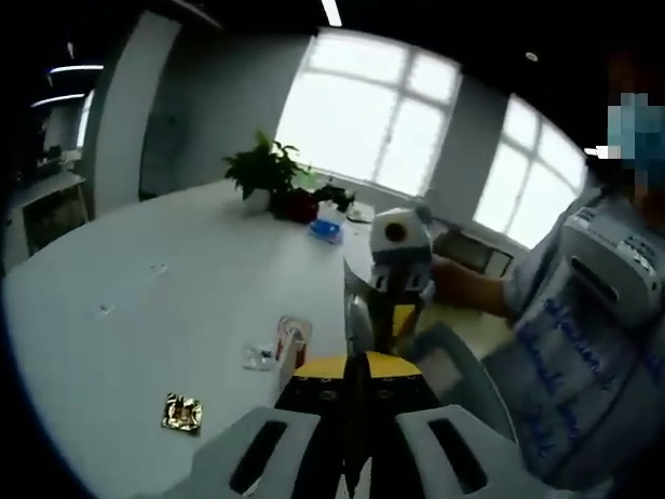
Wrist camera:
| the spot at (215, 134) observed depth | 218.5 cm |
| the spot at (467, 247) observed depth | 217.2 cm |
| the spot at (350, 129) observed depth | 214.5 cm |
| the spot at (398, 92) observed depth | 191.4 cm |
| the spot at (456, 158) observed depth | 203.9 cm |
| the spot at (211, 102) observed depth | 202.9 cm |
